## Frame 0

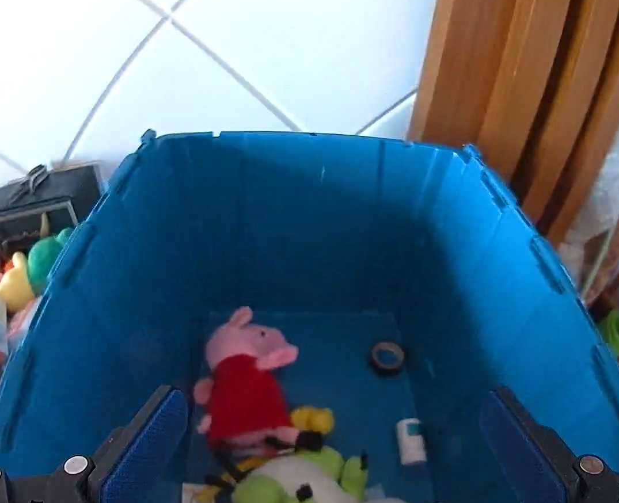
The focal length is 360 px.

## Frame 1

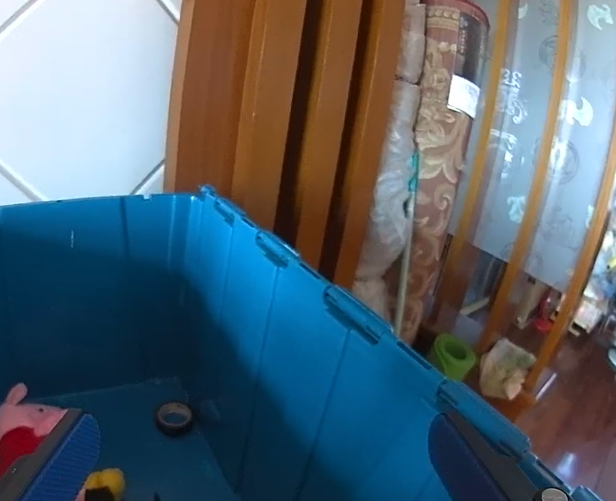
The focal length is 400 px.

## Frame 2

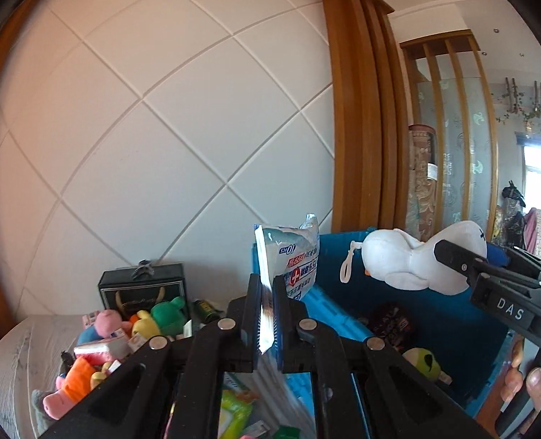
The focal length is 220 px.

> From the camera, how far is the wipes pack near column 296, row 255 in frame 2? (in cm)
Depth: 13.5 cm.
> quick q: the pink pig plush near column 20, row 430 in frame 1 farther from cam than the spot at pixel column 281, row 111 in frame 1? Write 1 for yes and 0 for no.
0
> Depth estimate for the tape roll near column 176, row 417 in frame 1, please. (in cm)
49.7 cm or so.
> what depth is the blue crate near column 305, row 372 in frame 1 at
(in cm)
Maybe 30.6 cm.
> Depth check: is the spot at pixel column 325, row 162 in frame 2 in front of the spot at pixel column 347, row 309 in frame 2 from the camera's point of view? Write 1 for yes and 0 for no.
0
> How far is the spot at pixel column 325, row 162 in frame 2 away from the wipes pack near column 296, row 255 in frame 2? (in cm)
My estimate is 84.1 cm.
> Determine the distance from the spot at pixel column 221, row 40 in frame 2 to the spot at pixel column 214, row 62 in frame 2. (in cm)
It comes to 11.5 cm.
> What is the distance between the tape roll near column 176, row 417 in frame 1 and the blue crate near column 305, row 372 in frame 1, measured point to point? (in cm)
approx 29.4 cm
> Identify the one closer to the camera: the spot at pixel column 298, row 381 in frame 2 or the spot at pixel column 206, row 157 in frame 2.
The spot at pixel column 298, row 381 in frame 2 sits closer.
